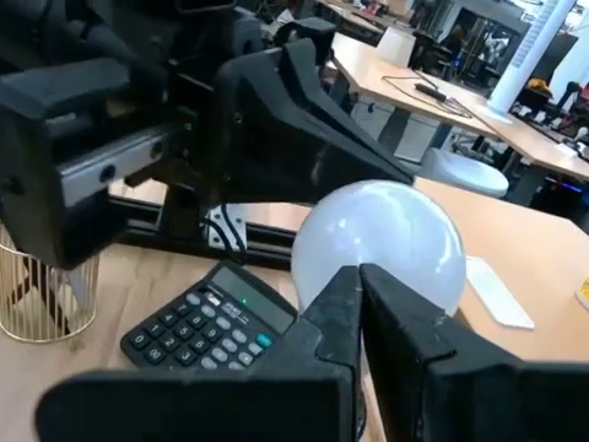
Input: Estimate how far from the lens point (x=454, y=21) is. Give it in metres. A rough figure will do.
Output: ~4.15 metres
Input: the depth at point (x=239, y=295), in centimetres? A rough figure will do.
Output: ~44 centimetres
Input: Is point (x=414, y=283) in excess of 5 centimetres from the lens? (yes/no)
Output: Yes
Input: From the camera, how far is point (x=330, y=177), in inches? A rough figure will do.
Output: ~6 inches
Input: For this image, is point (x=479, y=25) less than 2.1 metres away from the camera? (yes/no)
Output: No
